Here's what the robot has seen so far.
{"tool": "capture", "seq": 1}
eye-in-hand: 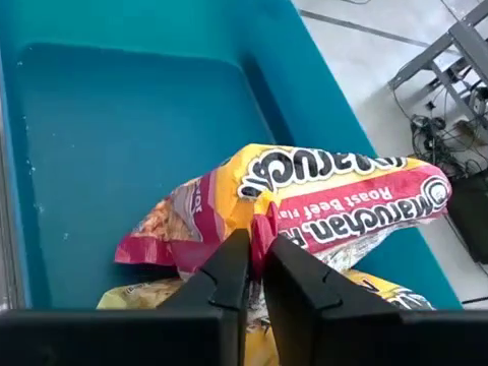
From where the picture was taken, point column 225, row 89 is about 264 mm away.
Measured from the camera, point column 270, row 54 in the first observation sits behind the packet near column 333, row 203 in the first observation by 132 mm.
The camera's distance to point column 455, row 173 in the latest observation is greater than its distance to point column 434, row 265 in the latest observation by 2050 mm.
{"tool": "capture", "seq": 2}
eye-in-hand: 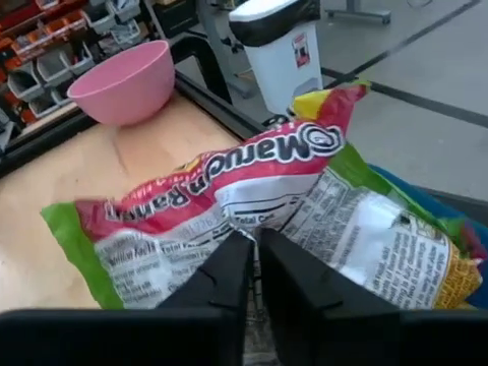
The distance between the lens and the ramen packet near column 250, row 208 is 107 mm.
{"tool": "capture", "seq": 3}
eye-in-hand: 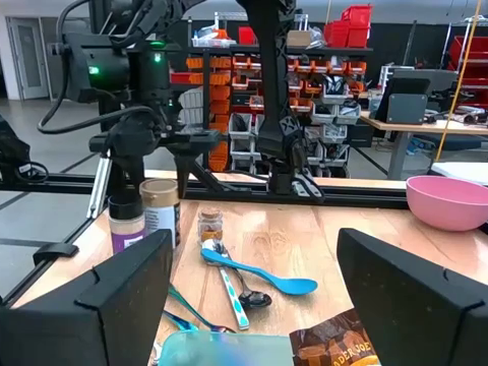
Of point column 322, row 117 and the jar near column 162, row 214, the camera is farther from point column 322, row 117.
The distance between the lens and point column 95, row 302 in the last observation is 58 mm.
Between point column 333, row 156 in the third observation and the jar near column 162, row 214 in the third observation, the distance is 2028 mm.
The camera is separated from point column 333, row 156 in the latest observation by 2328 mm.
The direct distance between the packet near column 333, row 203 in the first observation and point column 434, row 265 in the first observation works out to 94 mm.
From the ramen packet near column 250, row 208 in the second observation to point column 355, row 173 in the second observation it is 40 mm.
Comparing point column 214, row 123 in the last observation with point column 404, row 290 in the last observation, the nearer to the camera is point column 404, row 290 in the last observation.
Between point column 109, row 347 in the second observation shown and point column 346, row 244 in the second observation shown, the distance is 85 mm.
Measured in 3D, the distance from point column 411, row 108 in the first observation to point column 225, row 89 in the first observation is 2514 mm.
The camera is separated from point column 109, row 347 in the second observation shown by 35 mm.
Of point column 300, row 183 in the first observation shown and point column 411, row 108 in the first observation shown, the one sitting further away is point column 411, row 108 in the first observation shown.
